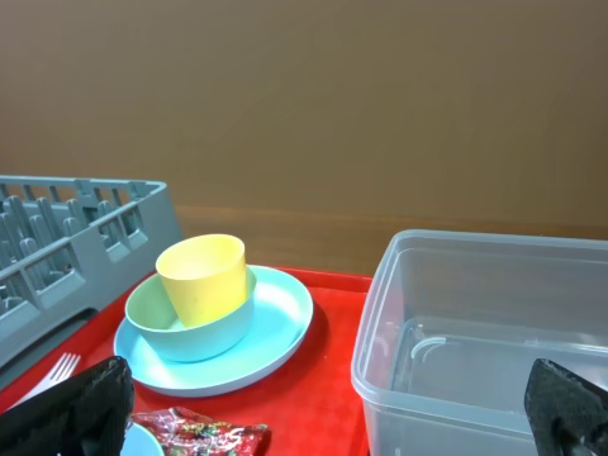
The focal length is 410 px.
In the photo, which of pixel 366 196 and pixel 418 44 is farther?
pixel 366 196

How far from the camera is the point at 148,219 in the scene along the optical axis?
0.494m

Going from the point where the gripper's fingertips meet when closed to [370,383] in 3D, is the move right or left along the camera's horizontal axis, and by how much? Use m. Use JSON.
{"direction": "right", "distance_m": 0.031}

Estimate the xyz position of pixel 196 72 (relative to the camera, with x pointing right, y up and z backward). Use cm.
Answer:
(-16.4, 24.0, -64.3)

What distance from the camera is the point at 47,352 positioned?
1.265 feet

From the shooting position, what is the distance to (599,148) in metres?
0.497

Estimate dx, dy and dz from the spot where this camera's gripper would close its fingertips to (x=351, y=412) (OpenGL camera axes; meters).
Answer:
(0.030, -0.102, -0.208)

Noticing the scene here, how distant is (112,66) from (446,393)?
691mm

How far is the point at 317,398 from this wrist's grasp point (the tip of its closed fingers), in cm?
24.3

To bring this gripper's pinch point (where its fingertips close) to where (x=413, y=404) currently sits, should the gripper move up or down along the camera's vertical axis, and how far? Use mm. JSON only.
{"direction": "down", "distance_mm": 50}

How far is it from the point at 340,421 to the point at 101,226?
0.310 meters

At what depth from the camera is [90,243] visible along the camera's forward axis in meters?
0.425

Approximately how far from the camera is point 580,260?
0.306 m

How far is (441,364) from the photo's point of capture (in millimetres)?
335

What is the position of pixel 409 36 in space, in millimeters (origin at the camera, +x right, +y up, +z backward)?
(137, 247, -519)

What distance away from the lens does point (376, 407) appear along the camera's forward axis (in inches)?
7.88

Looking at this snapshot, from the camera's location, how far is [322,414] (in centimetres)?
30.3

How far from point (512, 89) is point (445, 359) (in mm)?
362

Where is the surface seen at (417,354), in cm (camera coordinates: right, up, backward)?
(9.8, -10.8, -34.7)

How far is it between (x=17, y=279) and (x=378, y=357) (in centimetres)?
31.8

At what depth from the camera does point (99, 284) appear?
43.3 cm

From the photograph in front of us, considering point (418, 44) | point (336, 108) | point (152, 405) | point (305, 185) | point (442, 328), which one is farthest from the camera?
point (305, 185)

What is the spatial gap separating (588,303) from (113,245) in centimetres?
46.3

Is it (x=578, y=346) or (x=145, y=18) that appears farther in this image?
(x=145, y=18)

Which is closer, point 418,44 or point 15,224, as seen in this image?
point 418,44

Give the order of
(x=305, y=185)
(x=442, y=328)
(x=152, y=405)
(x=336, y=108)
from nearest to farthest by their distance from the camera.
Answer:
(x=152, y=405), (x=442, y=328), (x=336, y=108), (x=305, y=185)

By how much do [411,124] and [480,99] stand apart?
0.095 meters
